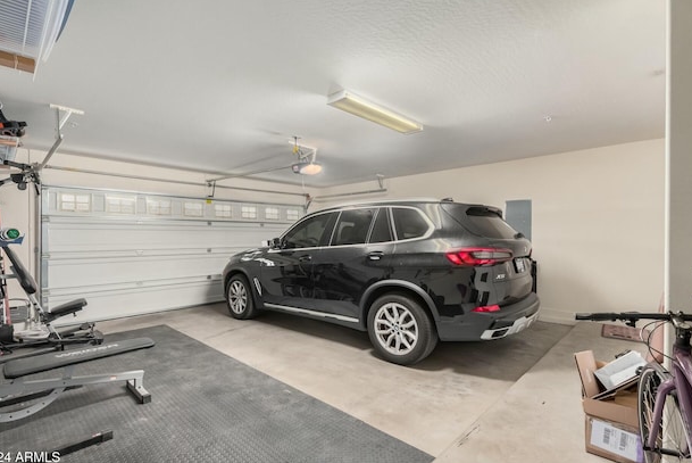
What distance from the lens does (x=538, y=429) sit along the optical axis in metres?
1.98

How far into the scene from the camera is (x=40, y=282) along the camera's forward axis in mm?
4435

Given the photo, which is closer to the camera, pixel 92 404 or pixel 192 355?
pixel 92 404

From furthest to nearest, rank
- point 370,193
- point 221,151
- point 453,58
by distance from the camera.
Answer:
point 370,193
point 221,151
point 453,58

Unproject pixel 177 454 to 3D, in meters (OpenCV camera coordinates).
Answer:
(-1.01, 1.34, 1.81)

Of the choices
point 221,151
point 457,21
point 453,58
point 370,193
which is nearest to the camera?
point 457,21

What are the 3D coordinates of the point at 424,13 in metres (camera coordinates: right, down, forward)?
(0.44, -1.24, 1.76)

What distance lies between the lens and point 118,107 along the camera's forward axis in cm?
307

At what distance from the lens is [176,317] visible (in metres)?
5.15

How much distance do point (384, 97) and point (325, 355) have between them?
2.75 m

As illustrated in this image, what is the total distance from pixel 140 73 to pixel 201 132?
1435 millimetres

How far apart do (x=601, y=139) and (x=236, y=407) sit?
527cm

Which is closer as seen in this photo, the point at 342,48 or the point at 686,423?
the point at 686,423

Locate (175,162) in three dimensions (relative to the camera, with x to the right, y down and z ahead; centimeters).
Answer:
(-302, -122, 540)

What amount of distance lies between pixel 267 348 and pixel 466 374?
2202 mm

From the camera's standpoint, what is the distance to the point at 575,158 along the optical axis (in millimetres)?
4674

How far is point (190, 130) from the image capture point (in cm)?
375

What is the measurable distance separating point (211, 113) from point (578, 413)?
4115 mm

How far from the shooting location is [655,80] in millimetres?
2498

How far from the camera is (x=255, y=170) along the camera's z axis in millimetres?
6060

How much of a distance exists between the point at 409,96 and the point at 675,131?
1854 millimetres

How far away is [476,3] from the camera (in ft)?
5.56
